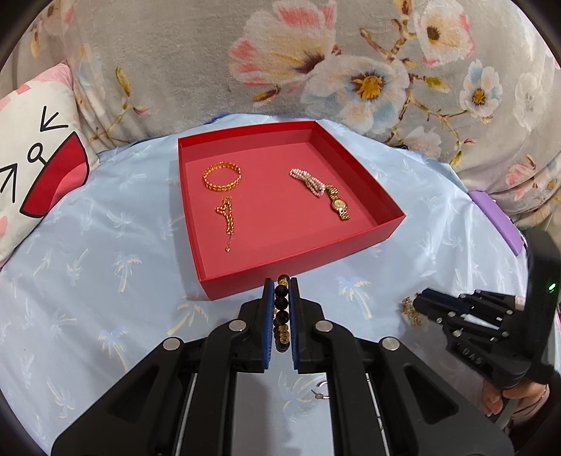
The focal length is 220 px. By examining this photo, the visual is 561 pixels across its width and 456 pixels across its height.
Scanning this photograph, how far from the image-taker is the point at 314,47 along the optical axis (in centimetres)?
26.9

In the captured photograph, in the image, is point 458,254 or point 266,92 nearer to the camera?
point 458,254

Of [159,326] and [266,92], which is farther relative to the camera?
[266,92]

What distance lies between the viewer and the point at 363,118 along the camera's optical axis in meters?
0.39

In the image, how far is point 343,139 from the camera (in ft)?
1.25

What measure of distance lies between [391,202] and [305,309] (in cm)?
22.2

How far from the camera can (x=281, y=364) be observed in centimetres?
16.1

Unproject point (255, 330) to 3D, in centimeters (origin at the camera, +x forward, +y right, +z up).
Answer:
(7.9, -1.0, -4.1)

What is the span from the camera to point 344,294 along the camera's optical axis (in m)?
0.22

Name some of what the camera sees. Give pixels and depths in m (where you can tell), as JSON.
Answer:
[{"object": "pearl bracelet", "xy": [307, 181]}, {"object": "thin gold chain", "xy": [228, 215]}, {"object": "red tray", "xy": [295, 272]}, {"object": "gold watch", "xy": [338, 202], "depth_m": 0.294}, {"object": "gold ring-shaped bracelet", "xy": [222, 176]}, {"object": "black beaded bracelet", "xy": [282, 309]}]

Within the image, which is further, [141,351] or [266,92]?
[266,92]

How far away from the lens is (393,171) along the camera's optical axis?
368mm

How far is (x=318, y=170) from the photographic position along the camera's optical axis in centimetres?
34.6

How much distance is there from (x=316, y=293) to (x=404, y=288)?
0.12 metres

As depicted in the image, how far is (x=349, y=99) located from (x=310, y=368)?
1.438 feet

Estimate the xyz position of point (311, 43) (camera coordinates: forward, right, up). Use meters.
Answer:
(0.262, 0.052, 0.311)

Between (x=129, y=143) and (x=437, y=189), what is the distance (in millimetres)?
685

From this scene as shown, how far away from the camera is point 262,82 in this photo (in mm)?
329
